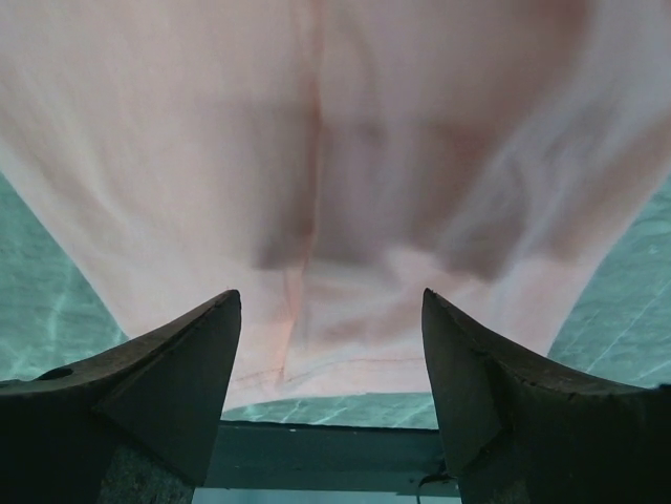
[INFO] greater camera distance (the spot at (504, 224), the spot at (468, 356)): spot at (504, 224)
[INFO] measured depth of the spot at (127, 244) (meters): 0.16
[INFO] range the spot at (468, 356) to the spot at (249, 247) (meters): 0.10
[INFO] less depth (the spot at (249, 247) vs the spot at (480, 308)): spot at (249, 247)
[INFO] the spot at (67, 240) depth estimate (meters): 0.16
[INFO] the spot at (73, 275) distance from viewpoint (meters): 0.17
